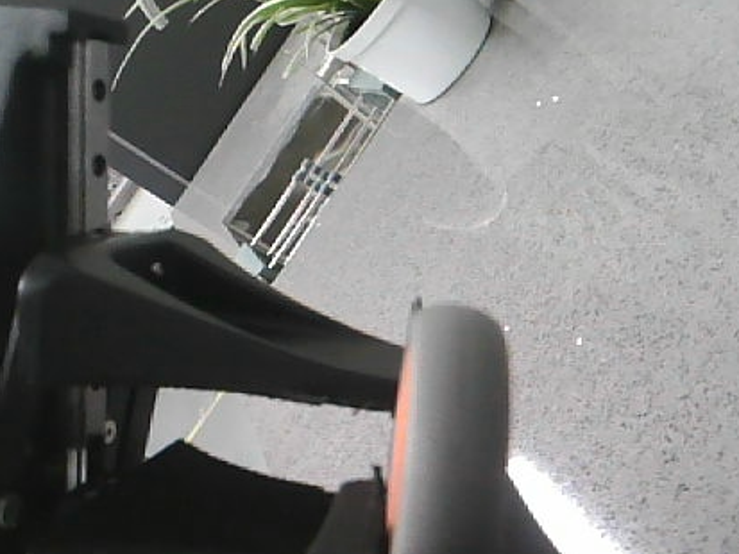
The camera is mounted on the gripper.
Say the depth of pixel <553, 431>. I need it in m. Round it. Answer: Roughly 0.53 m.
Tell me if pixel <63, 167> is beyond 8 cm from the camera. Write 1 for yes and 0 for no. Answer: 1
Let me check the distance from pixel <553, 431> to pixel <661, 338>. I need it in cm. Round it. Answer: I get 9 cm.
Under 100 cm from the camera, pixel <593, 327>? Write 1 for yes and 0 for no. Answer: 1
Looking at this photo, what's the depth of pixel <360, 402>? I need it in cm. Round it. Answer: Roughly 18 cm from the viewpoint.
